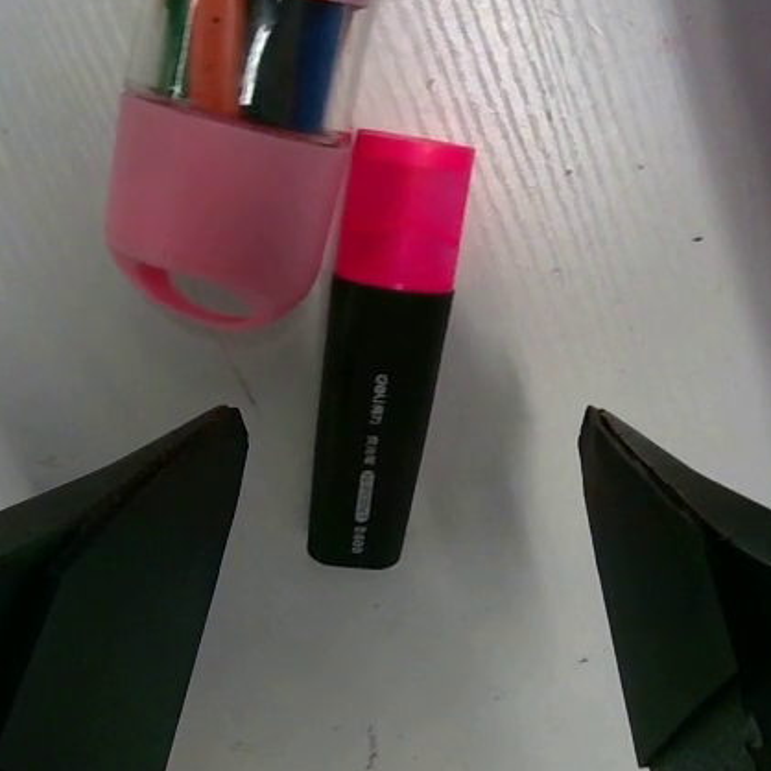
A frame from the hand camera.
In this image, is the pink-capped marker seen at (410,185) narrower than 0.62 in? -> no
